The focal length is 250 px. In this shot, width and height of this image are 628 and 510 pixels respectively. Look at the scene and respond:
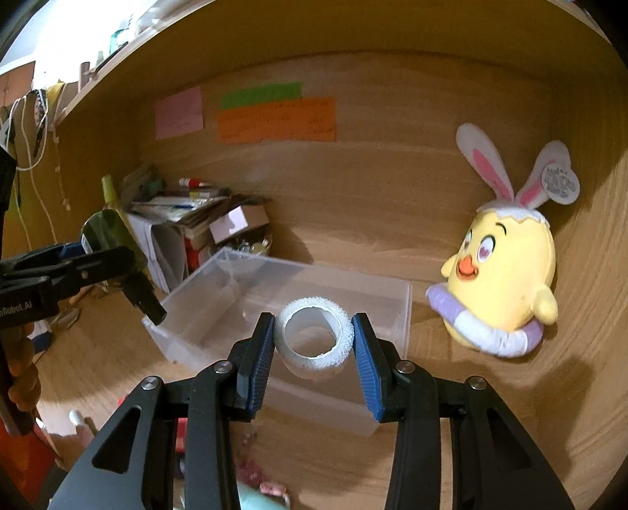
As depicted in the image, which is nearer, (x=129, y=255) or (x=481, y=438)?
(x=481, y=438)

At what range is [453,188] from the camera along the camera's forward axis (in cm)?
29.4

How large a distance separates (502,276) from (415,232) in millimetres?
170

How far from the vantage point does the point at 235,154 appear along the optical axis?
0.381 meters

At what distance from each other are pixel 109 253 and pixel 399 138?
0.335 meters

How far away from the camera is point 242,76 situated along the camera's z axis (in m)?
0.305

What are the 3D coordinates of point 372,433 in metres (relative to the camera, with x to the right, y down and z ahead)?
(0.054, 0.163, 0.178)

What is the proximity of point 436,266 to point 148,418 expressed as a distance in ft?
1.300

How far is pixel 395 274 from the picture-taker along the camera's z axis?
390mm

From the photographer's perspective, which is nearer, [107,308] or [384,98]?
[384,98]

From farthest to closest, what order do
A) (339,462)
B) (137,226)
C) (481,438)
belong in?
(137,226) → (339,462) → (481,438)

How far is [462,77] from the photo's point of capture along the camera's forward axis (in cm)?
21.0

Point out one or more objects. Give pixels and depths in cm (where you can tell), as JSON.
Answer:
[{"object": "yellow chick plush", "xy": [504, 269], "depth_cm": 18.9}, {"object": "bin", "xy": [220, 297], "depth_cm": 33.4}, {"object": "white tape roll", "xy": [315, 337]}, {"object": "bottle", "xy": [115, 242]}]

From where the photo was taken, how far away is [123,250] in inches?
4.85

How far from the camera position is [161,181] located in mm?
453

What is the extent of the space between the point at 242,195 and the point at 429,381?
38.5 cm

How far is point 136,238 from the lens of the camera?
0.343 m

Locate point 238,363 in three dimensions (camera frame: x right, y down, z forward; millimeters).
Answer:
(-28, 40, 82)
